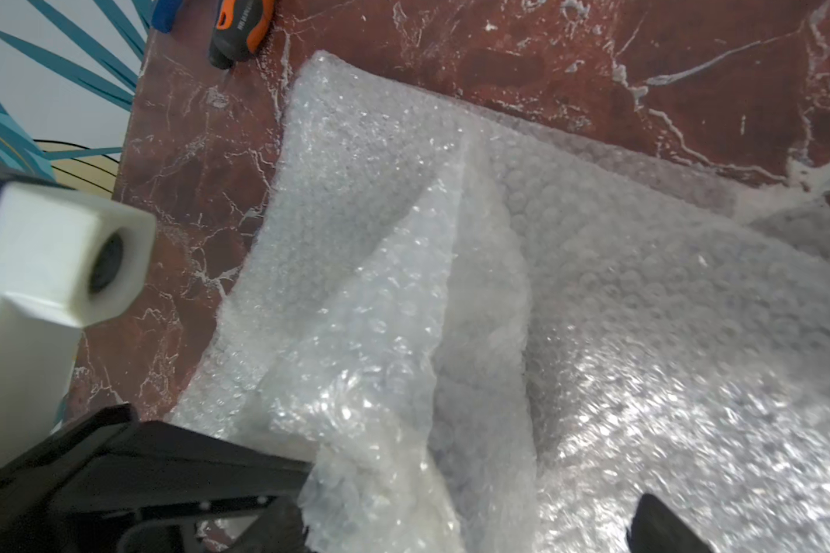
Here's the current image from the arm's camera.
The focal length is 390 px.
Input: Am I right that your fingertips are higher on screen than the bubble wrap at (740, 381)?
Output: nope
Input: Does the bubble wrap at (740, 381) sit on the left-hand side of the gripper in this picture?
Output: nope
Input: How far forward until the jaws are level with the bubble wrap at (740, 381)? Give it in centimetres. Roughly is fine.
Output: 7 centimetres
